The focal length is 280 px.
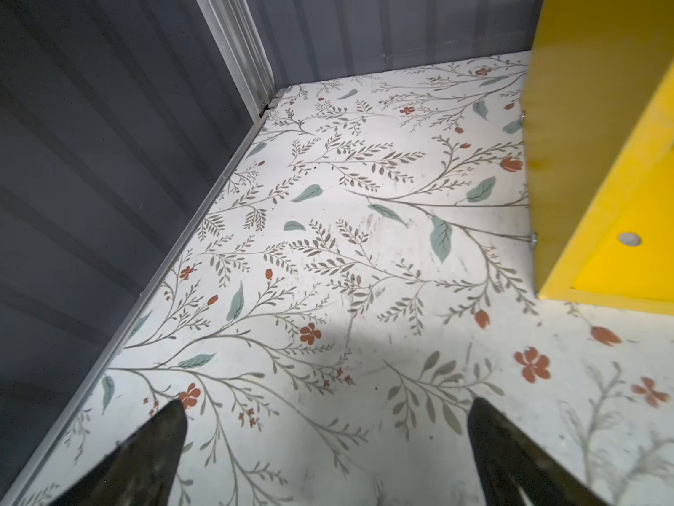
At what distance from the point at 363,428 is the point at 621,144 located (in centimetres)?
15.7

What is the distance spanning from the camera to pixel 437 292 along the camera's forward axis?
187mm

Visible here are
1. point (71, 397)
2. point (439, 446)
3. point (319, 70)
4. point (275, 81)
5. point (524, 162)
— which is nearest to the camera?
point (439, 446)

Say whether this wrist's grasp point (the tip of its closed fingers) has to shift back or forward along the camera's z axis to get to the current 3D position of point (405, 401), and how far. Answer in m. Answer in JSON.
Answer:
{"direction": "forward", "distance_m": 0.064}

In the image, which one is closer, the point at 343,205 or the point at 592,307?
the point at 592,307

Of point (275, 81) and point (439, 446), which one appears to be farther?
point (275, 81)

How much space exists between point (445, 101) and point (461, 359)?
253mm

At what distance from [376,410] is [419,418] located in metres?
0.023

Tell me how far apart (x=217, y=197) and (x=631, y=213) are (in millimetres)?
335

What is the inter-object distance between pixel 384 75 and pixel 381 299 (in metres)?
0.301

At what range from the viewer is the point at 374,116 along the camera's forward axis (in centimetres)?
32.1

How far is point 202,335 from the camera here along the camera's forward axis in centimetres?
21.3

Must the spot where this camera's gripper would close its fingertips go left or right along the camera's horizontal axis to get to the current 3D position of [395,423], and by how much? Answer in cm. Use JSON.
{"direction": "right", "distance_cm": 3.5}

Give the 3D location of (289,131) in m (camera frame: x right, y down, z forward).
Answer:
(-0.059, -0.140, 0.348)

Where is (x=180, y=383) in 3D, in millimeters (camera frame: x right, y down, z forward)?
(-110, 85, 195)

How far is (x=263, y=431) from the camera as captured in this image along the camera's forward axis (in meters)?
0.165

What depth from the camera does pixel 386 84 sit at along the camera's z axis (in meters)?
0.354

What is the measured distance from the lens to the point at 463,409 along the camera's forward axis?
0.149 meters

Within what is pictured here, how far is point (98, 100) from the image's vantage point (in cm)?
26.8

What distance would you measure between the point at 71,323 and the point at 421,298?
317 millimetres

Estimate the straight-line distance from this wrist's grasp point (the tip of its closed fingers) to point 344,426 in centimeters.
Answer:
7.5

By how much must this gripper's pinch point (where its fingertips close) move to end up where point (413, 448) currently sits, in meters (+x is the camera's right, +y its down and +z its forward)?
(0.043, 0.041, 0.051)

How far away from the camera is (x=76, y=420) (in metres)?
0.197

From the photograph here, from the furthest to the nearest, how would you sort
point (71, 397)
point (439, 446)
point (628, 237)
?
point (71, 397) > point (628, 237) > point (439, 446)

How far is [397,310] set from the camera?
0.614 ft

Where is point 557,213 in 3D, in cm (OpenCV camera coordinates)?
(11.4, -1.9, 15.1)

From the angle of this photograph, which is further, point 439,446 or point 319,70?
point 319,70
